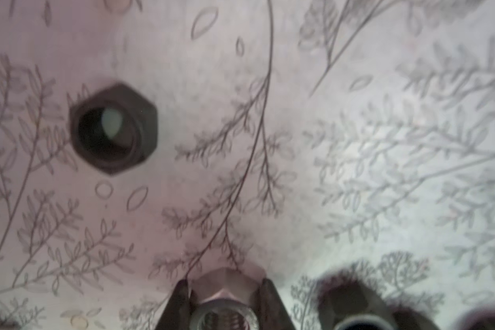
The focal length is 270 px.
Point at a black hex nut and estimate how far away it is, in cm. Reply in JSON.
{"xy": [116, 152], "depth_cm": 7.4}
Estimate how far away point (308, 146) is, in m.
0.075
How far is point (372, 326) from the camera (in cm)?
8.6
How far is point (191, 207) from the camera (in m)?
0.083
